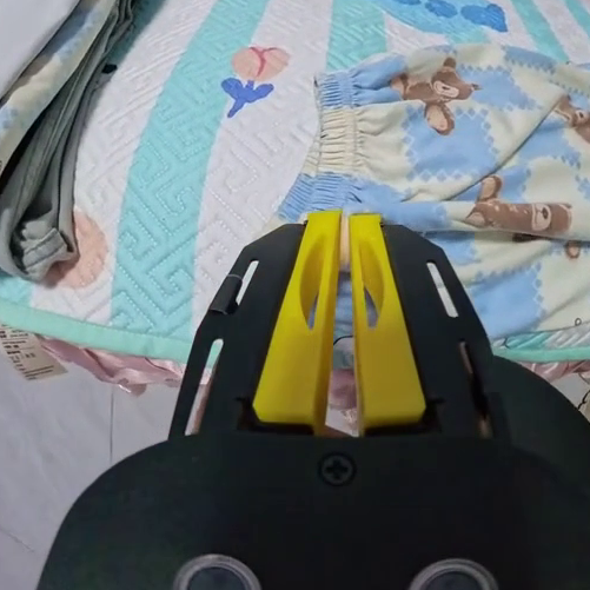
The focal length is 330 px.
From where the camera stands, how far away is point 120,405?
1.108m

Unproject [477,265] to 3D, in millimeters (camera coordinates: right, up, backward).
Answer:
(203, 26, -334)

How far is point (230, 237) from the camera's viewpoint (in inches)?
14.08

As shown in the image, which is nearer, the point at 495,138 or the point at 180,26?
the point at 495,138

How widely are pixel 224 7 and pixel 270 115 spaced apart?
30.5cm

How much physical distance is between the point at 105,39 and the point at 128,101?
151 millimetres

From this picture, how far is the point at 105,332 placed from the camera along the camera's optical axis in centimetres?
36.3

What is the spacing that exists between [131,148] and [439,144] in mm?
386

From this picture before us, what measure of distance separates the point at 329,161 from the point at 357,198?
0.054m

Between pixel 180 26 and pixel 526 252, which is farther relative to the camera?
pixel 180 26

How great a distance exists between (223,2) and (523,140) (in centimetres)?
57.1

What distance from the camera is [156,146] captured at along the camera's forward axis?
1.213 feet

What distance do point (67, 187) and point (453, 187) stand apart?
18.71 inches

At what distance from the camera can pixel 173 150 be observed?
1.209 ft

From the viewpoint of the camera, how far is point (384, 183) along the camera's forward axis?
345 mm

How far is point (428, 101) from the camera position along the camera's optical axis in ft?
1.108

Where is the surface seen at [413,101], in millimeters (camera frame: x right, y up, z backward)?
(143, 232, -338)

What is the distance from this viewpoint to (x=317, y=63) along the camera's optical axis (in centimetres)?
39.9

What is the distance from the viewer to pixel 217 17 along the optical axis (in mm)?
433

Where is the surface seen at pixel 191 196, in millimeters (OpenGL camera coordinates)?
(-121, 108, -361)
